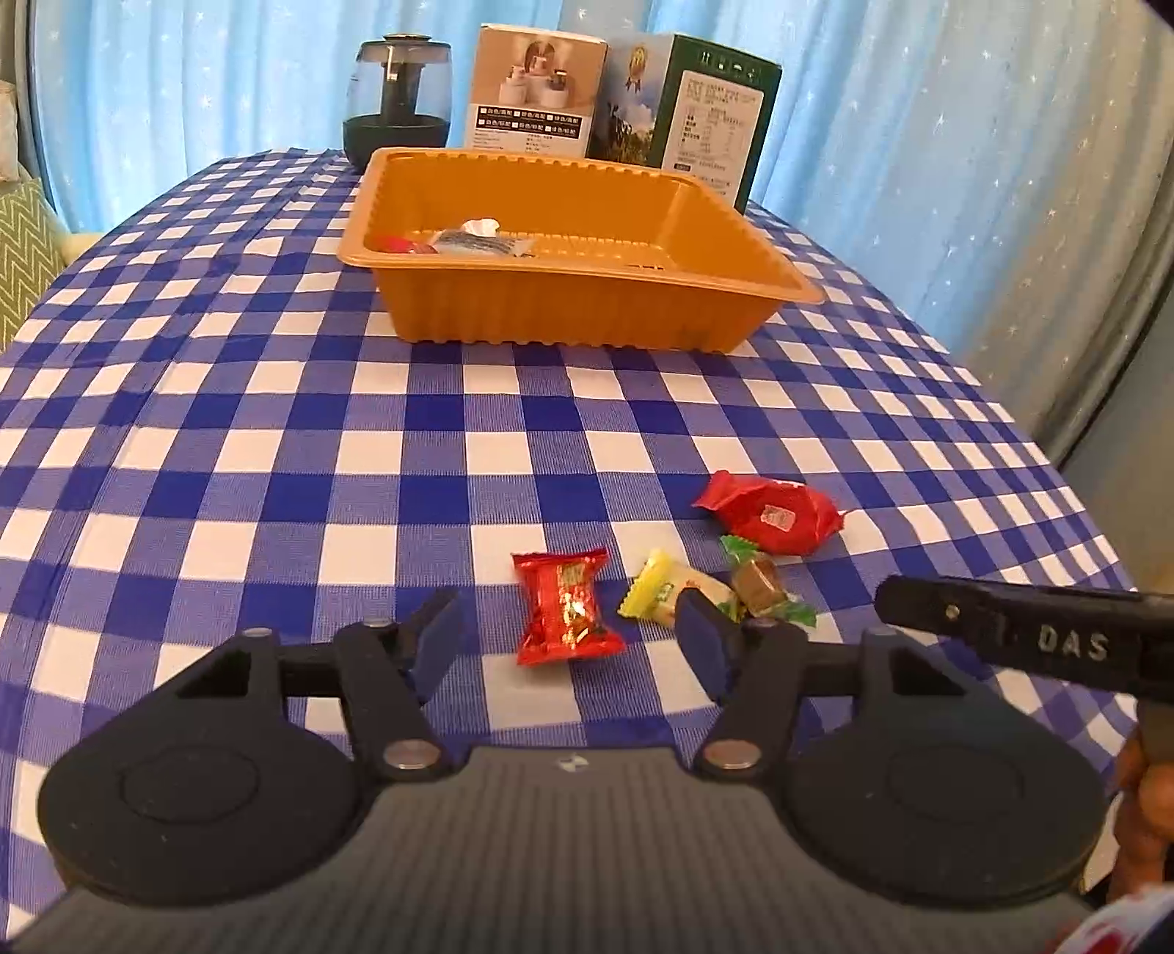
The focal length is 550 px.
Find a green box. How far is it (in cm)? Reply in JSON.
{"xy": [682, 104], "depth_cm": 43.5}
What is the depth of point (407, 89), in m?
0.486
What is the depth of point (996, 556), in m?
0.247
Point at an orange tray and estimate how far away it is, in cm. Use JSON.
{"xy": [658, 233], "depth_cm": 44.1}
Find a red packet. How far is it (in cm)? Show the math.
Pixel: (789, 518)
Endpoints: (753, 541), (787, 481)
Span in the image = √((787 − 753)² + (541 − 481)²) = 69 px
Real span ≈ 2.8 cm
Depth = focal length × real span / span in the image = 550 × 2.8 / 69 = 22.3 cm
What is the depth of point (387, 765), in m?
0.057
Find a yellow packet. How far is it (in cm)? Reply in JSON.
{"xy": [658, 584], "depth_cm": 19.2}
